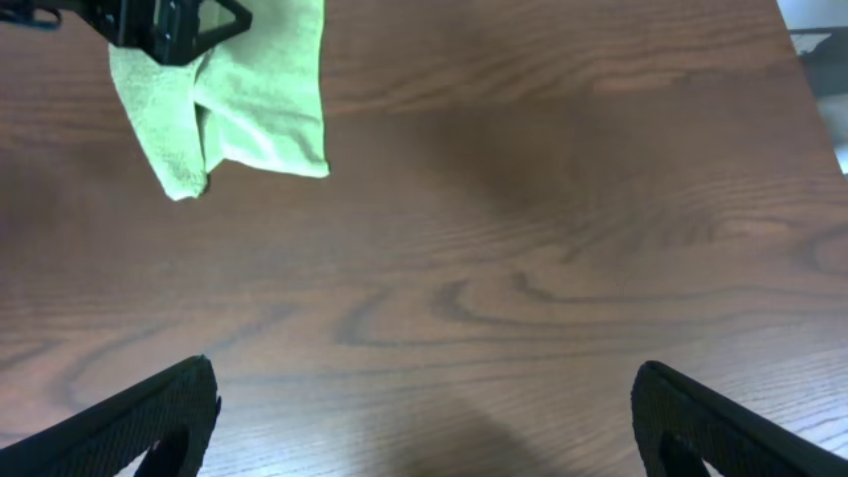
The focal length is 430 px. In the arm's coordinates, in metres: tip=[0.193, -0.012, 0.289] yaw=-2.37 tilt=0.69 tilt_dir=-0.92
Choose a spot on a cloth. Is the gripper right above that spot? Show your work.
Cloth: at (221, 107)
Spot straight below the gripper: (387, 360)
Offset right in the picture ≈ -0.162 m
Offset up in the picture ≈ 0.225 m
Picture right, in the arm's axes = (cos(yaw), sin(yaw)) = (cos(-2.37), sin(-2.37)) = (-0.717, -0.697)
Picture up, in the arm's axes = (-sin(yaw), cos(yaw)) = (0.697, -0.717)
Move = offset right × picture right + offset up × picture up = -0.162 × (-0.717, -0.697) + 0.225 × (0.697, -0.717) = (0.273, -0.048) m
Target = tip + move = (0.193, -0.012) + (0.273, -0.048) = (0.466, -0.060) m
Length of the move = √(0.273² + (-0.048)²) = 0.277 m
Lined up (within 0.02 m)? 0.277 ≥ 0.02, so no
